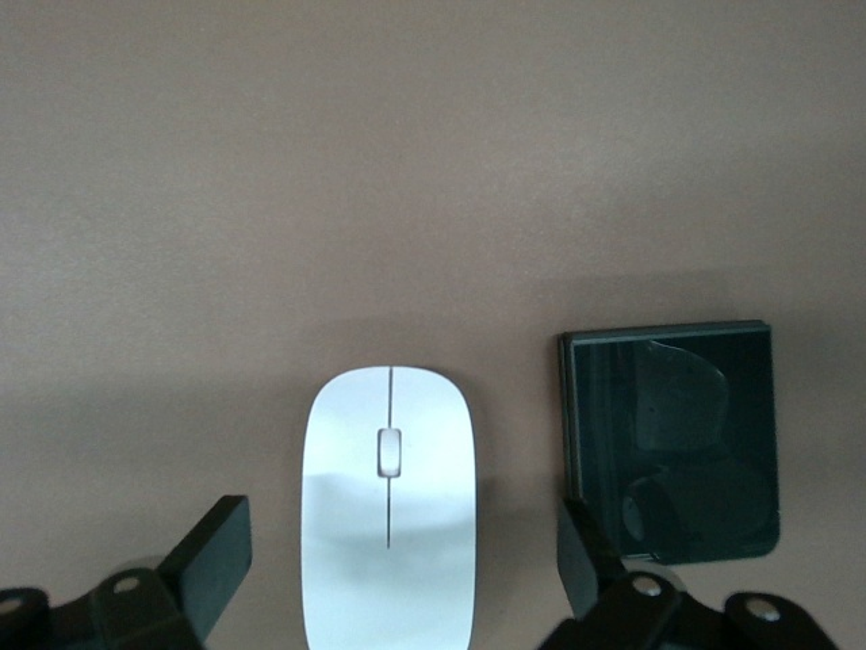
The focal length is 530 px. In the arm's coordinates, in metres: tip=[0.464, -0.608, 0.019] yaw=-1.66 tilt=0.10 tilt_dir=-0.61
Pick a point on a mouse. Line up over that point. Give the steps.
Mouse: at (389, 523)
Where the gripper would land: (404, 527)
Offset right in the picture ≈ -0.005 m
Offset up in the picture ≈ 0.001 m
Picture right, in the arm's axes = (cos(yaw), sin(yaw)) = (cos(-1.66), sin(-1.66)) = (-0.089, -0.996)
Picture up, in the arm's axes = (-sin(yaw), cos(yaw)) = (0.996, -0.089)
Move = offset right * picture right + offset up * picture up = -0.005 * (-0.089, -0.996) + 0.001 * (0.996, -0.089) = (0.001, 0.005) m
Goal = tip + move = (0.464, -0.608) + (0.001, 0.005) = (0.465, -0.603) m
Distance to move = sqrt(0.001^2 + 0.005^2) = 0.005 m
Already lined up (within 0.02 m)? 0.005 < 0.02, so yes
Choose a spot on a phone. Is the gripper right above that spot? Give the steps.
Phone: at (673, 440)
Where the gripper would land: (404, 527)
Offset right in the picture ≈ 0.092 m
Offset up in the picture ≈ 0.022 m
Picture right, in the arm's axes = (cos(yaw), sin(yaw)) = (cos(-1.66), sin(-1.66)) = (-0.089, -0.996)
Picture up, in the arm's axes = (-sin(yaw), cos(yaw)) = (0.996, -0.089)
Move = offset right * picture right + offset up * picture up = 0.092 * (-0.089, -0.996) + 0.022 * (0.996, -0.089) = (0.014, -0.094) m
Goal = tip + move = (0.464, -0.608) + (0.014, -0.094) = (0.478, -0.702) m
Distance to move = sqrt(0.014^2 + (-0.094)^2) = 0.095 m
Lined up (within 0.02 m)? 0.095 >= 0.02, so no
